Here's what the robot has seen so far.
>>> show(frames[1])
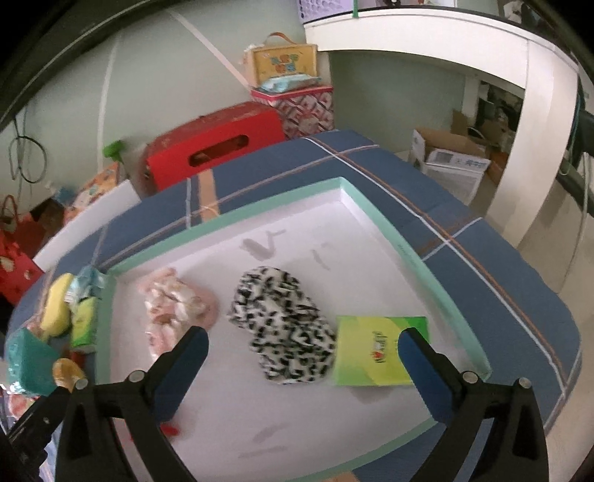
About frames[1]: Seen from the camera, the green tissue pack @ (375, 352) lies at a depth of 130 mm.
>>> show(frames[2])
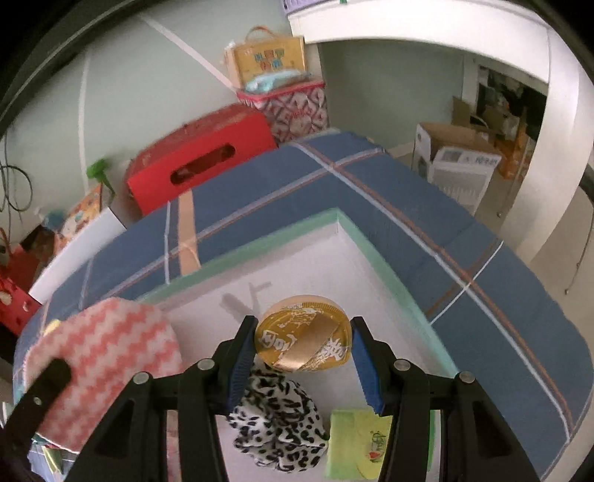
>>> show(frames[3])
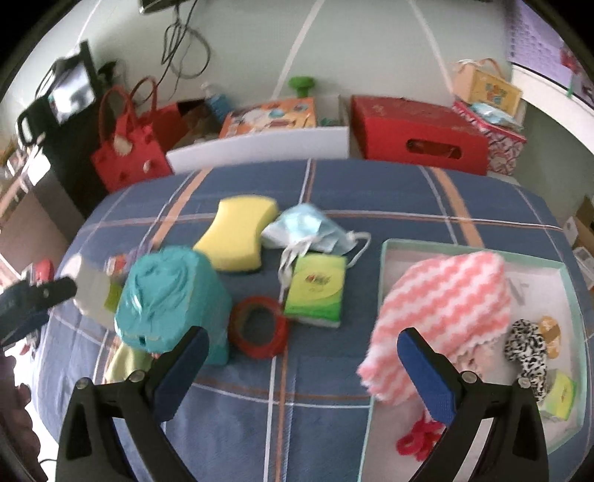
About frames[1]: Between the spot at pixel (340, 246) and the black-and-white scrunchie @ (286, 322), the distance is 103 mm.
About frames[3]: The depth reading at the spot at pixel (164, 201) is 350 mm.
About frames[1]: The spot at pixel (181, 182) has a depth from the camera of 369 mm.
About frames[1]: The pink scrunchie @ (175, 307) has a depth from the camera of 163 mm.
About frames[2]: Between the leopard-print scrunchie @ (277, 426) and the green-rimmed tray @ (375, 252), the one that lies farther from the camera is the green-rimmed tray.
